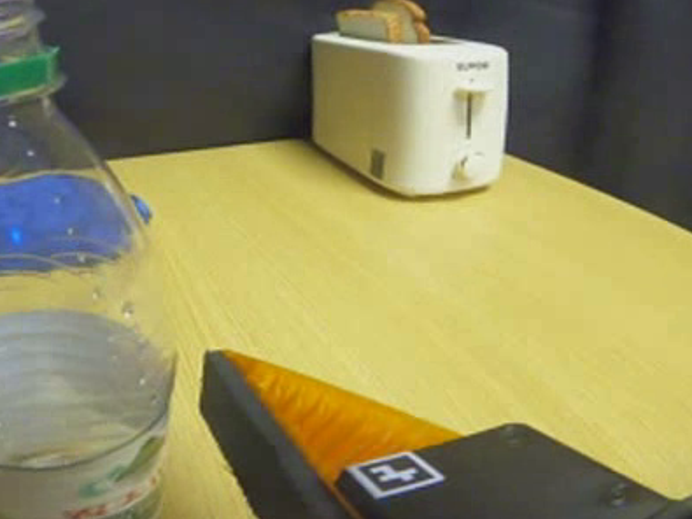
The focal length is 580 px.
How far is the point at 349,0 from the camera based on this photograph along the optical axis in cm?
63.6

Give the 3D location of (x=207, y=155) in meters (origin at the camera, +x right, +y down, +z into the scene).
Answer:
(-0.155, -0.135, 0.636)

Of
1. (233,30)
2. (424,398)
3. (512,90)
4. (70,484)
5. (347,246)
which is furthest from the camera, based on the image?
(512,90)

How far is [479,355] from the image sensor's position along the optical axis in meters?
0.340

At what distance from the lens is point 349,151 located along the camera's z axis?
0.616 metres

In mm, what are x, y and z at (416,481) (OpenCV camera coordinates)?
(17, 42, 96)

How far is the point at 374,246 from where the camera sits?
18.18 inches

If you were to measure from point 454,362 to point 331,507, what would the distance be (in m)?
0.248

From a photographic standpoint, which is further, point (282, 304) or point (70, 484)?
point (282, 304)

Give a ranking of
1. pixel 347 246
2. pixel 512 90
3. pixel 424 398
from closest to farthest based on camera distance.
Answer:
pixel 424 398, pixel 347 246, pixel 512 90

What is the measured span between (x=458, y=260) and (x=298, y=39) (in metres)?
0.359

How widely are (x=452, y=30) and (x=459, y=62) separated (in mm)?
273

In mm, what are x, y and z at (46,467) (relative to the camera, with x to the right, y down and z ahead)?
(-62, 56, 112)

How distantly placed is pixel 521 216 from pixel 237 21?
375mm

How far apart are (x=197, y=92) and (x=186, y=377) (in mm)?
433

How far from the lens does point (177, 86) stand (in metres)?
0.589

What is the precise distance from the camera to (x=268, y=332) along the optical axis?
0.336 metres

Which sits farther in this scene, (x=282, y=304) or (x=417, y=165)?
(x=417, y=165)

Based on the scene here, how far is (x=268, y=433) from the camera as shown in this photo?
0.116 m

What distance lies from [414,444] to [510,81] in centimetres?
84.9

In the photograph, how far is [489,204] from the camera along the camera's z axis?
1.874ft

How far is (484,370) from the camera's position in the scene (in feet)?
1.067

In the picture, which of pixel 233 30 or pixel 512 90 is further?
pixel 512 90
